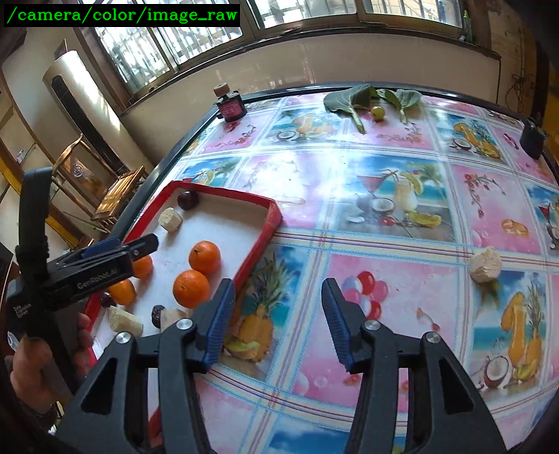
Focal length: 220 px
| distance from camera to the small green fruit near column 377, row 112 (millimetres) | 264 |
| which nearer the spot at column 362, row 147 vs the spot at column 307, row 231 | spot at column 307, row 231 |
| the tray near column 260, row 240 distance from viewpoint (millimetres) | 177 |
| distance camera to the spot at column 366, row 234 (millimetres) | 180 |
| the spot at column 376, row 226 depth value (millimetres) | 182 |
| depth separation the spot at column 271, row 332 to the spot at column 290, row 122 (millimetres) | 177 |
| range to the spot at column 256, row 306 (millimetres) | 175 |
